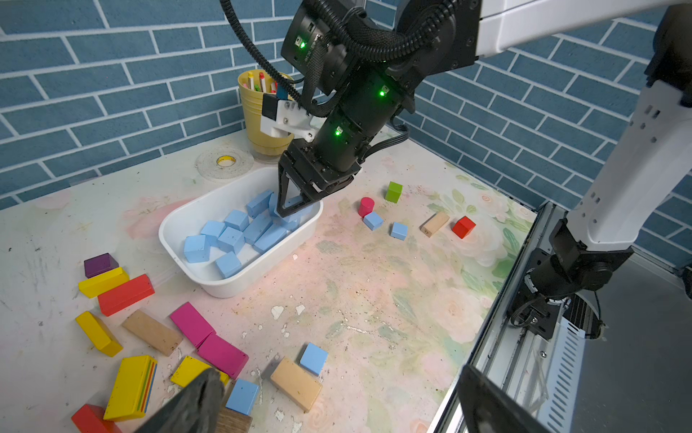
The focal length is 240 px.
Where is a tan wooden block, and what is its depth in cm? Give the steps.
Location: (292, 379)
Opposite edges: (275, 369), (316, 399)
Span in the image = sqrt((316 - 275)^2 + (399 - 369)^2) = 51 px
Real span: about 5.8 cm
Distance = focal length * real span / span in the image = 240 * 5.8 / 51 = 27.3 cm
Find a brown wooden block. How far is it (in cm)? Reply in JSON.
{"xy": [164, 339], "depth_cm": 31.8}
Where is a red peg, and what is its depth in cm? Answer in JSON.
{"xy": [366, 202], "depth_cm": 50.1}
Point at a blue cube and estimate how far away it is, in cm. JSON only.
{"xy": [195, 250], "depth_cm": 37.5}
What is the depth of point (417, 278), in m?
0.444
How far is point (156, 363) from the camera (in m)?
0.305
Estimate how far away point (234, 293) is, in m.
0.362
